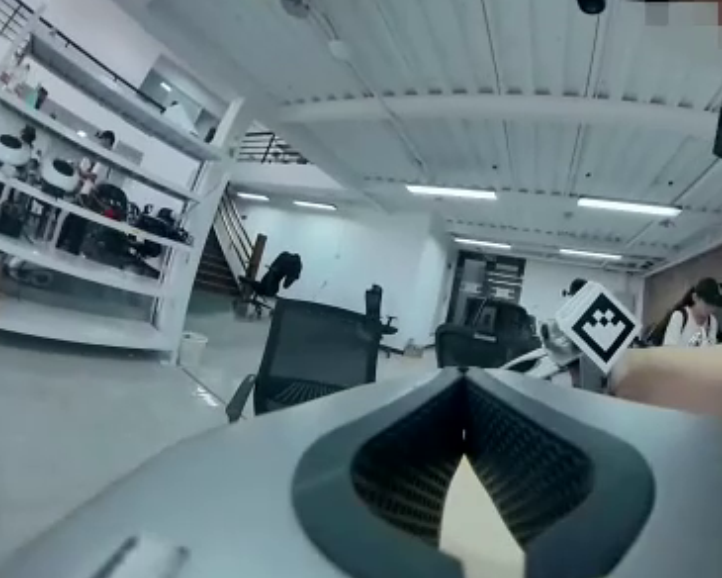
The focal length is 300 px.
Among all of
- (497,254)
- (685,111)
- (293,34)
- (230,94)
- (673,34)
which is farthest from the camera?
(497,254)

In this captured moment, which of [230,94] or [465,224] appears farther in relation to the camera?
[465,224]

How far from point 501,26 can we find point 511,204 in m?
2.878

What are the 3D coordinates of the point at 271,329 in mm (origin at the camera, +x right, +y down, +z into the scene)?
(-377, 175, 1336)

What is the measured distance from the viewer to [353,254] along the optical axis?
17.304ft

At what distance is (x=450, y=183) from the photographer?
13.426 feet

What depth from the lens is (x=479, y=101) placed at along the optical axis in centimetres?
201.3

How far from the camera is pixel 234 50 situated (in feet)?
8.064

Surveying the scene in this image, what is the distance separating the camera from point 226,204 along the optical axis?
21.747ft

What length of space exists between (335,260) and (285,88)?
3.042 metres

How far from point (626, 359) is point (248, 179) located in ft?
22.005

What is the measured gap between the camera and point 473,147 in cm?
288.9

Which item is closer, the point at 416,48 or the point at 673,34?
the point at 673,34

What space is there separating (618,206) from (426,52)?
2574mm

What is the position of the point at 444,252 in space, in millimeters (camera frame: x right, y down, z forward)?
(1417, -612, 5028)

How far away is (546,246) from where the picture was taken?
13.363 feet

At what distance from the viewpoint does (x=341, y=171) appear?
4.434m

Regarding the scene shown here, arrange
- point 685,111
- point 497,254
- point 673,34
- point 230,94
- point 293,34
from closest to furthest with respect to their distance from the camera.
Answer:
1. point 673,34
2. point 685,111
3. point 293,34
4. point 230,94
5. point 497,254

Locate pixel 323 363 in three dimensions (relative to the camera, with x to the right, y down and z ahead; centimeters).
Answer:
(-16.4, 31.7, 134.5)

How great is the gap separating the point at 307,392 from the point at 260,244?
5.092 meters

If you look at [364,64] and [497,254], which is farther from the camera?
[497,254]

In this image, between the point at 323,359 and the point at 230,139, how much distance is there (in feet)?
8.647

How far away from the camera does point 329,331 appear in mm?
1393
